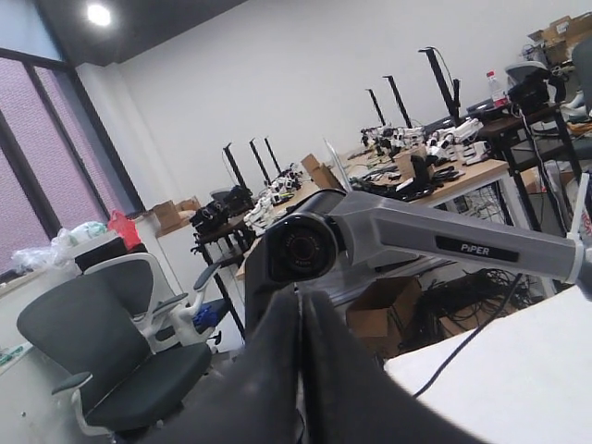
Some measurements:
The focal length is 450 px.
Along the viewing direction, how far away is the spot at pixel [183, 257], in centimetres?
approximately 471.6 centimetres

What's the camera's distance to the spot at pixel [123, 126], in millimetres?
approximately 5088 millimetres

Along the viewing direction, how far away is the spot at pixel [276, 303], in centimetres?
approximately 10.8 centimetres

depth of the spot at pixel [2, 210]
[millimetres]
approximately 3136 millimetres

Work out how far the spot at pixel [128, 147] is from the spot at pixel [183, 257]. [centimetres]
approximately 141.7 centimetres

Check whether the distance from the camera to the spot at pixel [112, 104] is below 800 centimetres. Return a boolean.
true

